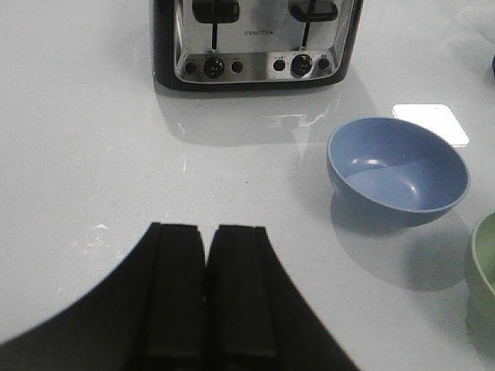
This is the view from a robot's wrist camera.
Question: From this photo, how wide is the blue bowl near (392, 169)? I need it in inches. Digits only.
Answer: 5.4

Question: What is the true 3D distance from the blue bowl near (392, 169) to the green bowl near (481, 232)? I need it in inches. Digits only.
Answer: 4.8

